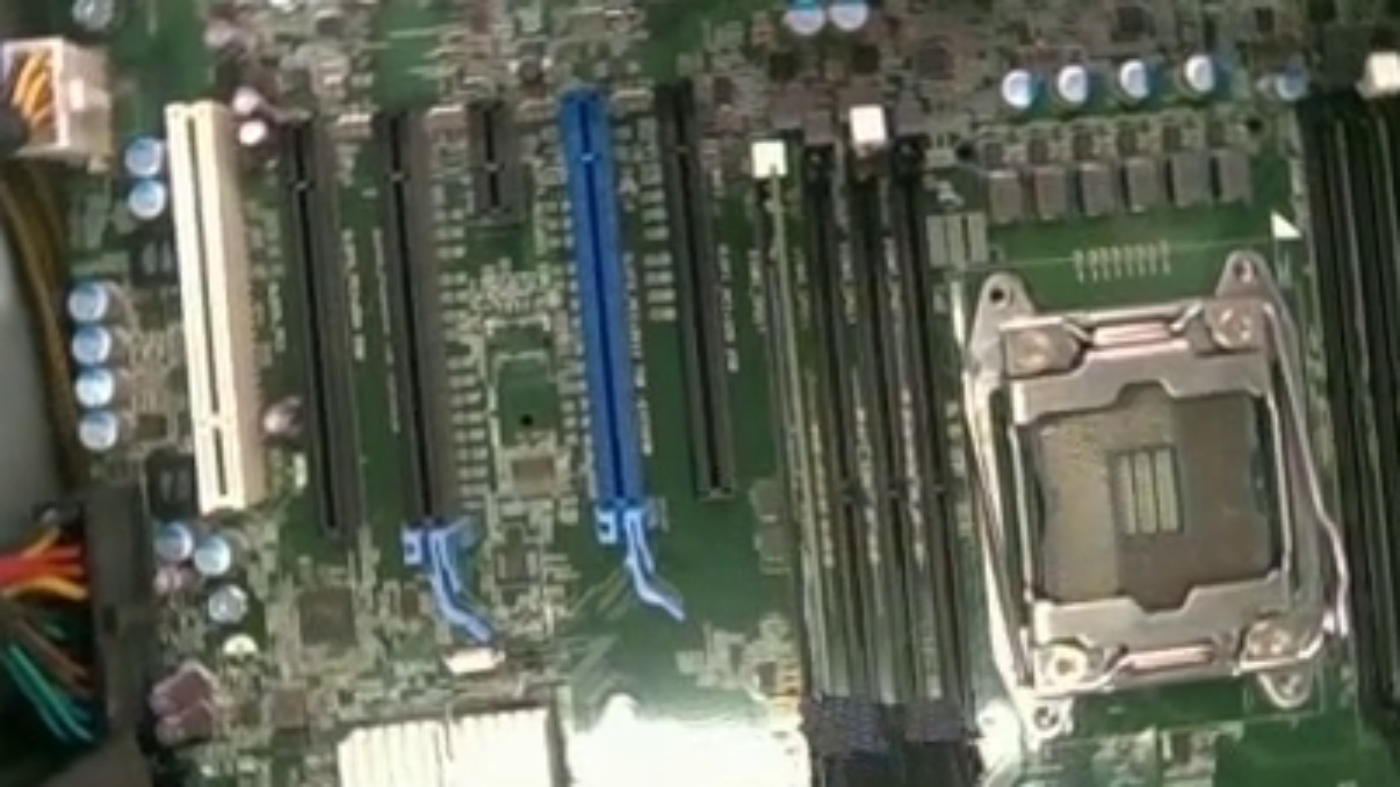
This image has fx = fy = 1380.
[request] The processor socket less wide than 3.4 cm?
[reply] No
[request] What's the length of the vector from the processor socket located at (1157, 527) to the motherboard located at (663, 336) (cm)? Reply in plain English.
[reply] roughly 12.0 cm
